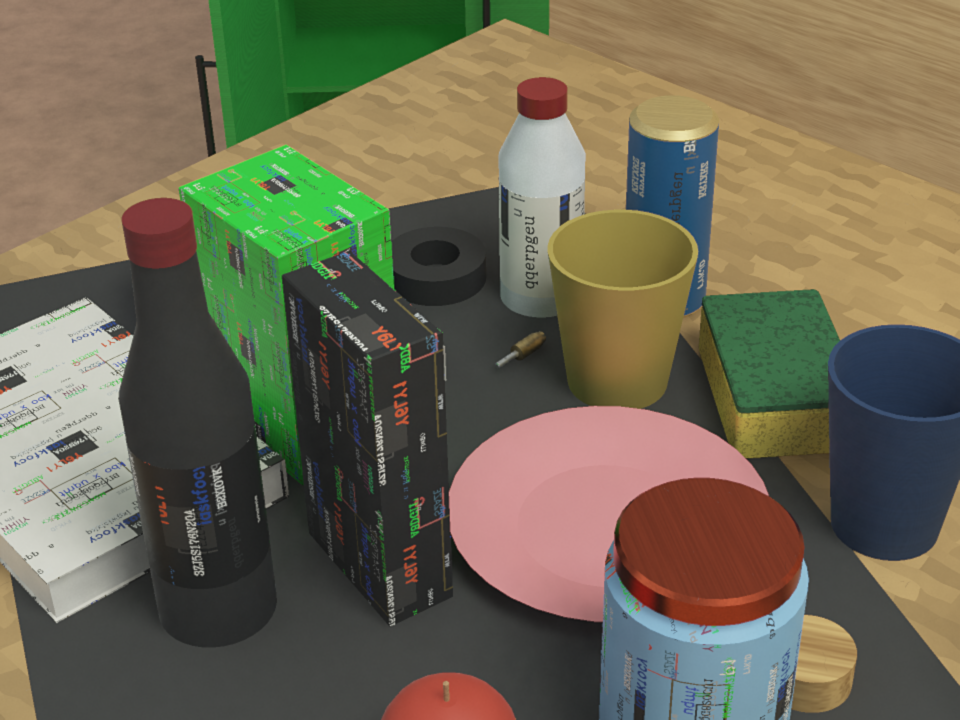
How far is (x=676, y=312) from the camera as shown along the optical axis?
3.034 feet

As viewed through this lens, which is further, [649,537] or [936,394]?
[936,394]

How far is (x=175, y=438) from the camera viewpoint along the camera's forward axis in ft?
2.42

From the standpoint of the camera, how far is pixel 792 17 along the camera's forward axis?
127.4 centimetres

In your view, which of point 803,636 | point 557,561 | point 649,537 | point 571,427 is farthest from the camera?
point 571,427

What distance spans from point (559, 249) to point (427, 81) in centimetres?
40.3

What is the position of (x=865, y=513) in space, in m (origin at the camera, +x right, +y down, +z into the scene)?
(0.197, 0.078, 0.839)

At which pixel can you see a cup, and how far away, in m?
[620,321], 0.911 m

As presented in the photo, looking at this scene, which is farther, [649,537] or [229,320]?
[229,320]

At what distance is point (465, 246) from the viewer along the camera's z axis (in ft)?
3.52

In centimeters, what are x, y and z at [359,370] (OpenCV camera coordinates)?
(-5.4, 0.5, 74.0)

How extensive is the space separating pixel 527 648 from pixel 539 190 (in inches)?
11.81

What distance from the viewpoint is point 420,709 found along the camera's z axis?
0.70 m

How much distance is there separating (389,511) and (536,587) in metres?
0.10

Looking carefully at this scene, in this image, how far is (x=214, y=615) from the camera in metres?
0.80

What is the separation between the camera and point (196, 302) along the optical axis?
719 mm

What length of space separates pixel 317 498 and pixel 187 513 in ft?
0.33

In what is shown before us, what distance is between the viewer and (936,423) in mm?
786
